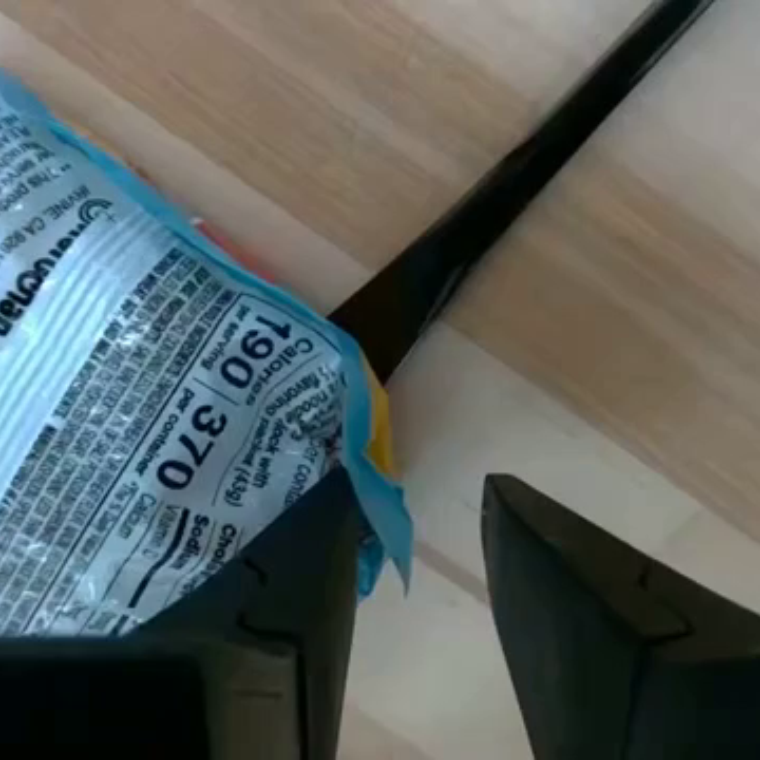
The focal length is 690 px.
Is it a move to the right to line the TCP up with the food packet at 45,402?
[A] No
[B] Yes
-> [A]
